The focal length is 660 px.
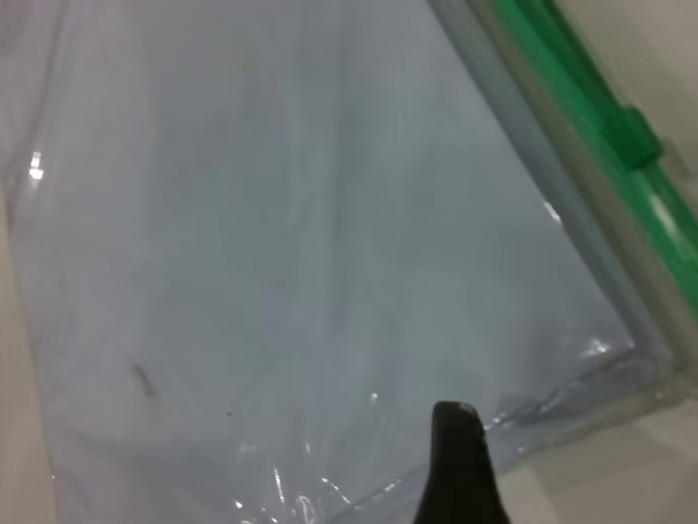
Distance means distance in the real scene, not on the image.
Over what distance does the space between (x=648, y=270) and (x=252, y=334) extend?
0.399 feet

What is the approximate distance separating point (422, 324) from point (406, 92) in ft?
0.222

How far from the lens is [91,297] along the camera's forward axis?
0.272 meters

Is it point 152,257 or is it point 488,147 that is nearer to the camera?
point 488,147

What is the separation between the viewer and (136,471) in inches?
9.62

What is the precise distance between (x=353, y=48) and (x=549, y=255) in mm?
90

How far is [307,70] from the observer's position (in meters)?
0.216

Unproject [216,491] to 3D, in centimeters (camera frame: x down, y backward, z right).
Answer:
(7.4, -22.1, -4.2)

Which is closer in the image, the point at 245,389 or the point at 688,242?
the point at 688,242

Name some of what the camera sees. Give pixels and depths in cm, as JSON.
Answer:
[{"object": "slider", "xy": [634, 138], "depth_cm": 15.5}]

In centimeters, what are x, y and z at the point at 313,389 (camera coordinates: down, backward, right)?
(3.7, -20.2, -0.9)

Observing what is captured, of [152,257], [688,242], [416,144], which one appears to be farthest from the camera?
[152,257]

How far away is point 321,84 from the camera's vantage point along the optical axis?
0.697ft

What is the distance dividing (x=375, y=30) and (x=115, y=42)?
133 mm

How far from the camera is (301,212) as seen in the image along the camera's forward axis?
0.696 feet

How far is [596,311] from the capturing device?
15.7 cm

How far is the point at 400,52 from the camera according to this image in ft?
0.642

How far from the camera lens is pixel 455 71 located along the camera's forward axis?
7.27 inches
